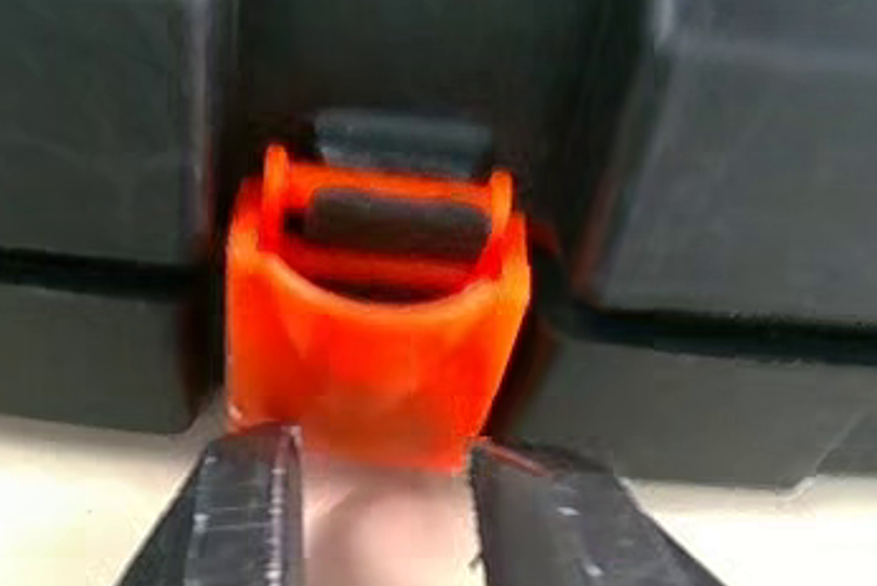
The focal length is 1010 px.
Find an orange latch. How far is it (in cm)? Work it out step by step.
Location: (371, 346)
Edge pixels: (228, 293), (517, 326)
Span in the image = sqrt((517 - 228)^2 + (326 - 293)^2) = 291 px
True span: about 2.6 cm
Depth = focal length * true span / span in the image = 1010 * 2.6 / 291 = 9.0 cm
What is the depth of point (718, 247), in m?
0.081
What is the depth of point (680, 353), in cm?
9.4
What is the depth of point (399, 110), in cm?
8.4
